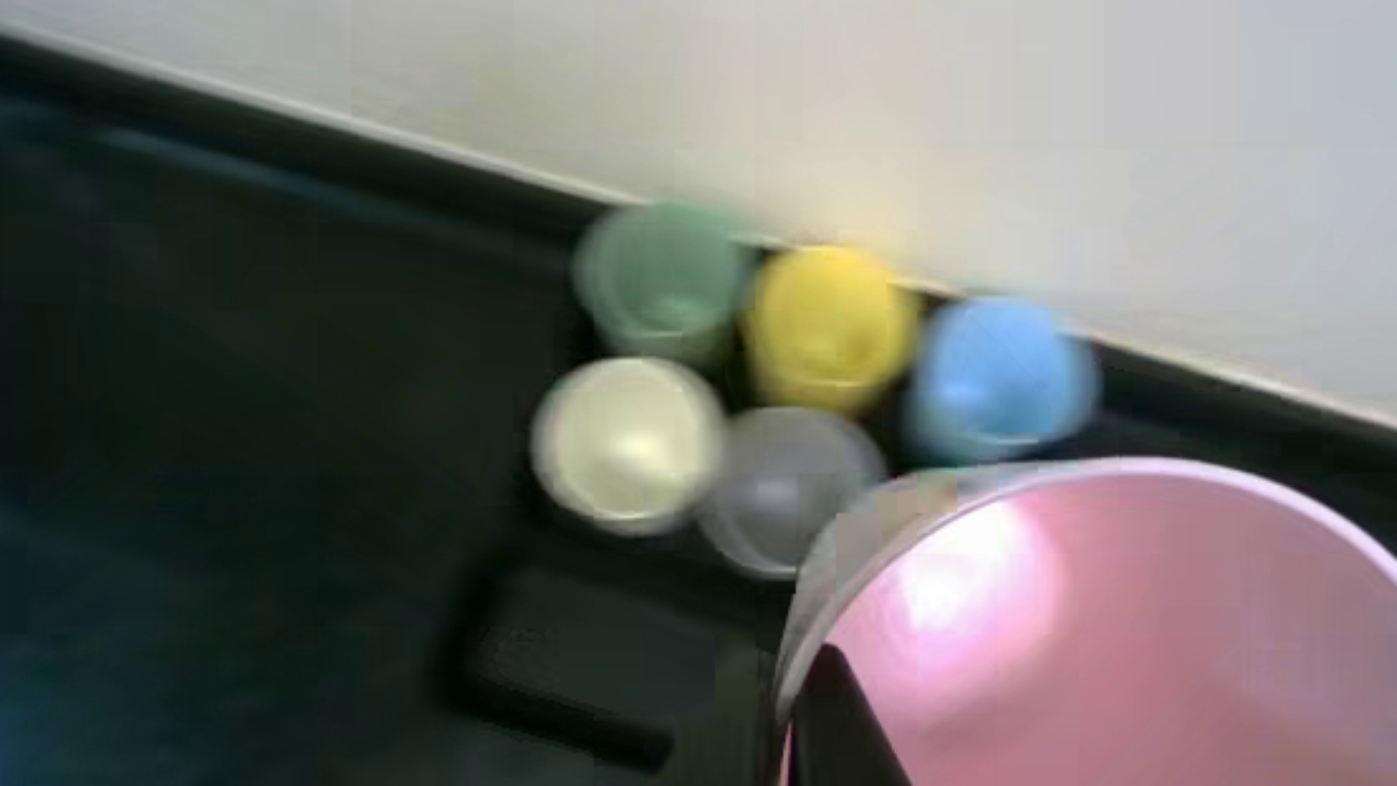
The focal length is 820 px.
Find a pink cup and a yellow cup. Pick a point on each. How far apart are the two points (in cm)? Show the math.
Pink cup: at (1163, 665), depth ≈ 13.2 cm
Yellow cup: at (832, 317), depth ≈ 42.5 cm
Difference across the image ≈ 10.4 cm
Depth difference = 42.5 - 13.2 = 29.3 cm
Total distance = √(difference across the image² + depth difference²) = √(10.4² + 29.3²) = 31.1 cm
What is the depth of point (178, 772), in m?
0.39
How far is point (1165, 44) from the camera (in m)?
0.31
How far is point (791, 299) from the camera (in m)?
0.42
